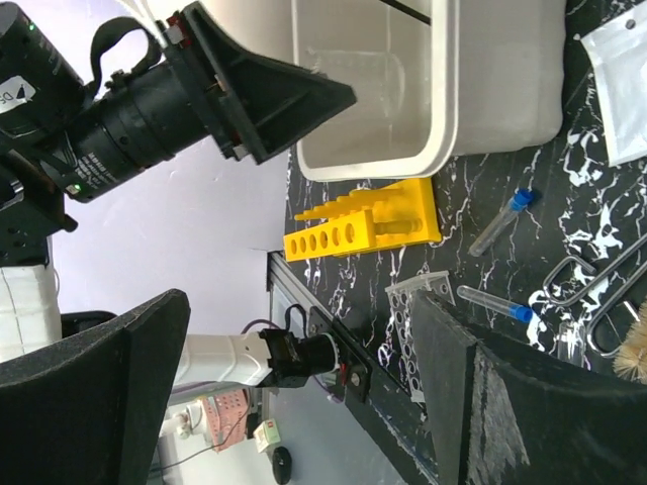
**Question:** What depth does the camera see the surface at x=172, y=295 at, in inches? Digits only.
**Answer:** 5.3

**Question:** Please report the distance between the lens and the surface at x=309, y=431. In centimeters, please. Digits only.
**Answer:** 87.7

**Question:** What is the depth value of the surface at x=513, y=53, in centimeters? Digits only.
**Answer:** 27.8

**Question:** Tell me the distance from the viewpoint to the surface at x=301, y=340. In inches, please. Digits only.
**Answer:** 27.9

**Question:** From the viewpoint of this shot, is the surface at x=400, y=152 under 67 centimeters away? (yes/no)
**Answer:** yes

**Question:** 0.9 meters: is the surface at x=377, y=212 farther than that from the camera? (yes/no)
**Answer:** no

